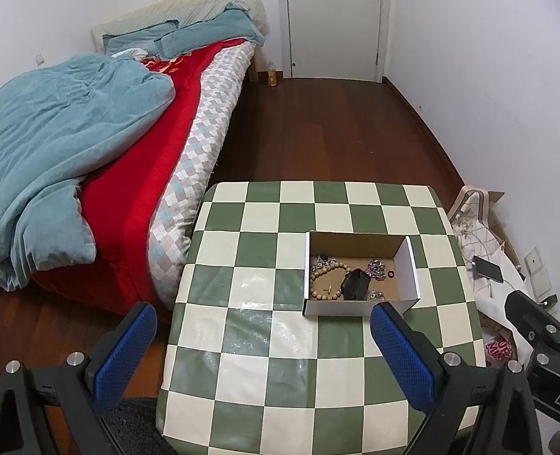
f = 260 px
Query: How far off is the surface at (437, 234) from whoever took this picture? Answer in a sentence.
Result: The estimated depth of the surface at (437, 234) from the camera is 499 millimeters.
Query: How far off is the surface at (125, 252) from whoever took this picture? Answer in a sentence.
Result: The estimated depth of the surface at (125, 252) from the camera is 470 millimeters.
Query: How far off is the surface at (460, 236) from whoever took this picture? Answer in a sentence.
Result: The estimated depth of the surface at (460, 236) from the camera is 768 millimeters.
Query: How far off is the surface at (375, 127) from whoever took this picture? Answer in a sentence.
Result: The estimated depth of the surface at (375, 127) from the camera is 1562 millimeters.
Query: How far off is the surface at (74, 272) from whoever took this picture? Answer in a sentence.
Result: The estimated depth of the surface at (74, 272) from the camera is 524 millimeters.
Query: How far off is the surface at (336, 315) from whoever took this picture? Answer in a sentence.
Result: The estimated depth of the surface at (336, 315) from the camera is 406 millimeters.
